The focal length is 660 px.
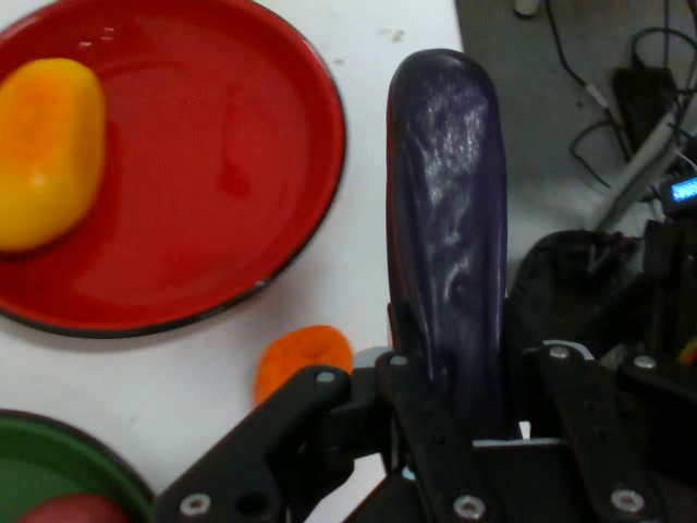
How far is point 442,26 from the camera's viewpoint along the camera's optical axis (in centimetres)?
46.9

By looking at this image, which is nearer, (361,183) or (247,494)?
(247,494)

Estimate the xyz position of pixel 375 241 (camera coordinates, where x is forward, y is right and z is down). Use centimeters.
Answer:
(39.3, 1.6, -1.2)

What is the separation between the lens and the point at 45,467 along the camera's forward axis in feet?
1.041

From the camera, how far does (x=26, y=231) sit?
347 millimetres

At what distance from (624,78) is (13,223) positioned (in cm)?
111.1

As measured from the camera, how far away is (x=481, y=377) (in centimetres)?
16.8

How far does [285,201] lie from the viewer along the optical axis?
39.3 centimetres

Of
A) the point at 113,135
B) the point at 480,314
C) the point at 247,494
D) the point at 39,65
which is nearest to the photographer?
the point at 247,494

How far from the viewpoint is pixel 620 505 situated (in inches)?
3.68

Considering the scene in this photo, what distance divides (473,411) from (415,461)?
65 millimetres

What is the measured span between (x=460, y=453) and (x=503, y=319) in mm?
76

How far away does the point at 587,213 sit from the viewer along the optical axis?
3.545 feet

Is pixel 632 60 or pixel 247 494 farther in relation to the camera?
pixel 632 60

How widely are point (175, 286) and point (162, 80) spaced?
14.6cm

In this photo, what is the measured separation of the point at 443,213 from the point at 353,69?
0.295 m

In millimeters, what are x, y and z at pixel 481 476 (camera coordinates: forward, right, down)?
(100, 20, 32)

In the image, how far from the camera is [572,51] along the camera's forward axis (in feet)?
3.998

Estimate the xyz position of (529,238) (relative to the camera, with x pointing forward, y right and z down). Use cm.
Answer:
(105.9, 28.9, -3.6)

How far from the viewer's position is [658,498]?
9.4 centimetres

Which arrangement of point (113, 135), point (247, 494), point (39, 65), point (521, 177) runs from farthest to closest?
point (521, 177) → point (113, 135) → point (39, 65) → point (247, 494)

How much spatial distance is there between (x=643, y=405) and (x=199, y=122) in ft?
1.105

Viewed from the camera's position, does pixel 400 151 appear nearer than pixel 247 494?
No
